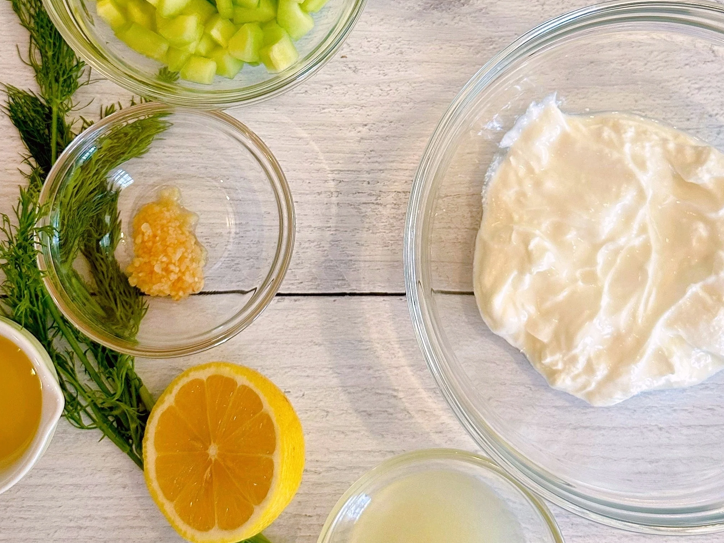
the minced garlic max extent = 3.9cm
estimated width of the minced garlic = 2.4cm
